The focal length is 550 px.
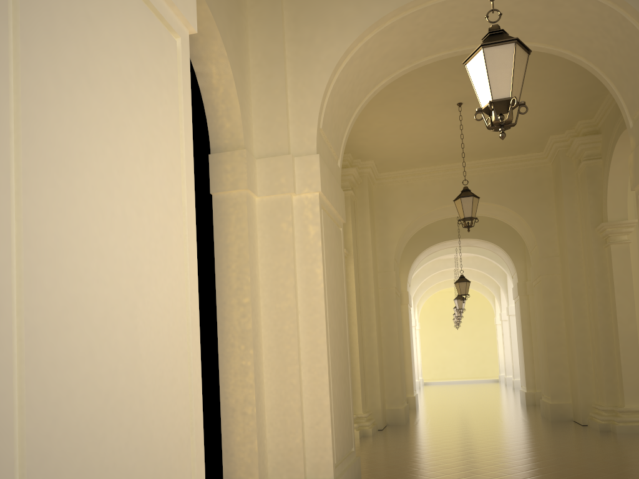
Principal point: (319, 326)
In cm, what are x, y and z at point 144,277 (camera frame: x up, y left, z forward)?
(22, 78, 244)

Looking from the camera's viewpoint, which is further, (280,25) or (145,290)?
(280,25)

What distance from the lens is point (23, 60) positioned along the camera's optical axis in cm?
181

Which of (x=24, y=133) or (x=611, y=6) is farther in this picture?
(x=611, y=6)

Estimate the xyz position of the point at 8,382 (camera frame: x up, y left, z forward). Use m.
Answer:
(-0.17, 0.94, 1.66)

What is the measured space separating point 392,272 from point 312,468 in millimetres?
9126

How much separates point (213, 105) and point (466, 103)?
6578mm

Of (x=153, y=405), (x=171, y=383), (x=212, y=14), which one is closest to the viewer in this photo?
(x=153, y=405)

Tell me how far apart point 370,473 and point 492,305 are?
28024 millimetres

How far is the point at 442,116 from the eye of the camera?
36.8ft

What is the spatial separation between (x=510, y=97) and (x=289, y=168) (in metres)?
2.65

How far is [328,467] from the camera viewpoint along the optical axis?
19.3 feet

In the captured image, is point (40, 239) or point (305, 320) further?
point (305, 320)

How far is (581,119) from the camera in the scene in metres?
11.7

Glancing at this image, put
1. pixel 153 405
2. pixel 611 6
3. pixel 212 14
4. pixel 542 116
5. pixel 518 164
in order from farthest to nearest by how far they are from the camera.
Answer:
1. pixel 518 164
2. pixel 542 116
3. pixel 611 6
4. pixel 212 14
5. pixel 153 405

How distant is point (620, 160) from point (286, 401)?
8.82 m

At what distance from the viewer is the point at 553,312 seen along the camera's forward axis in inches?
527

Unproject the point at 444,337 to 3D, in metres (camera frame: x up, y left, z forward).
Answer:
(-0.81, -9.15, 39.96)

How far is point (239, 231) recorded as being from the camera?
19.2 feet

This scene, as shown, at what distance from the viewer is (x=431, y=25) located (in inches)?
255

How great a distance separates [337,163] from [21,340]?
619cm

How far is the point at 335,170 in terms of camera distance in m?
7.11

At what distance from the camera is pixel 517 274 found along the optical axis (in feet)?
58.7
